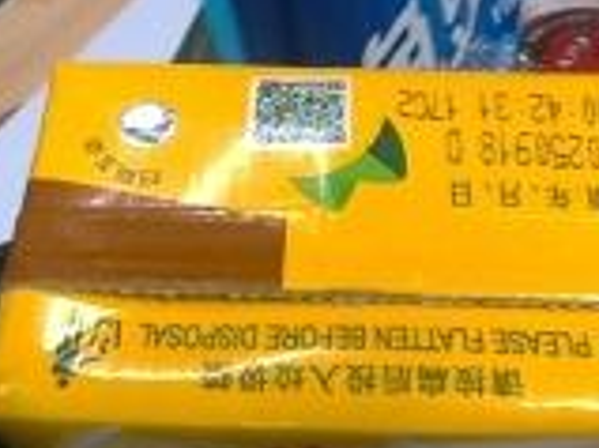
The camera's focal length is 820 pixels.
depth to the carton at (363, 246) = 73 millimeters.
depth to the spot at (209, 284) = 70 millimeters.
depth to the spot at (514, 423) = 65 millimeters.
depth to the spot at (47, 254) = 72 millimeters.
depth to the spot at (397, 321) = 69 millimeters.
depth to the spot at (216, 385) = 66 millimeters.
